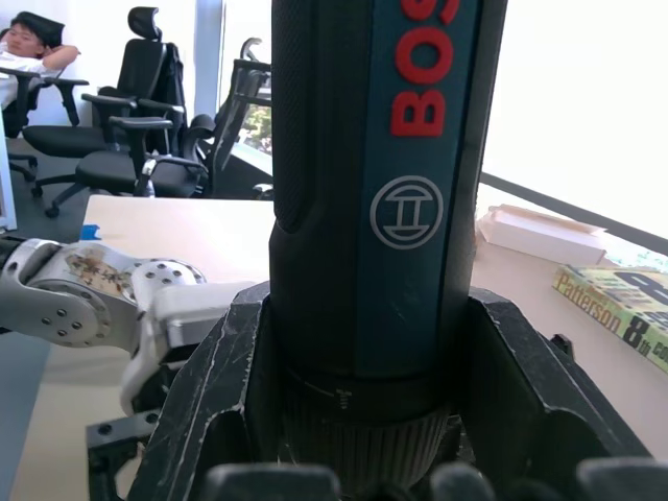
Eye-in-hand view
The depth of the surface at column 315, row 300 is 68 millimeters.
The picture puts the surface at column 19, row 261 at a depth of 230 millimeters.
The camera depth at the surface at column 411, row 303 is 66 millimeters.
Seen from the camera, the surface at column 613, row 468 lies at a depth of 48 millimeters.
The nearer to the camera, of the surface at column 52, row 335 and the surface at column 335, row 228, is the surface at column 335, row 228.
